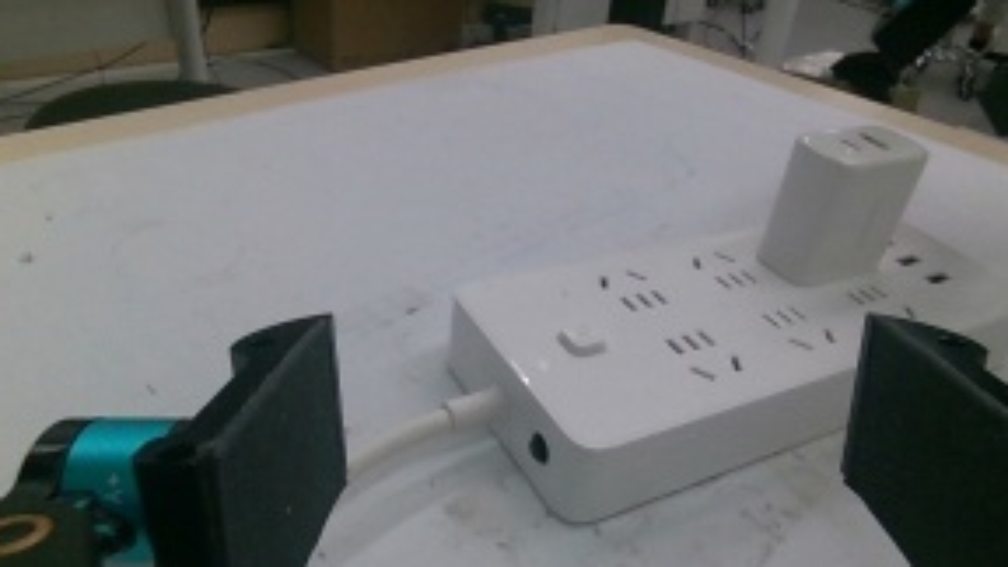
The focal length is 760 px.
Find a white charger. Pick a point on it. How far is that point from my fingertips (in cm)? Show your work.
Where the fingertips would meet: pixel (593, 407), depth ≈ 11.4 cm
White charger: pixel (855, 166), depth ≈ 25.3 cm
Forward = object depth − fingertip depth = 25.3 − 11.4 = 13.9 cm
Right of the fingertips ≈ 10.0 cm
Down from the fingertips ≈ -7.1 cm
Total distance = √(forward² + right² + down²) = √(13.9² + 10.0² + (-7.1)²) = 18.5 cm
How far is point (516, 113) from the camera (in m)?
0.477
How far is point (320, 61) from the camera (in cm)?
254.6
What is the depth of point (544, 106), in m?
0.494
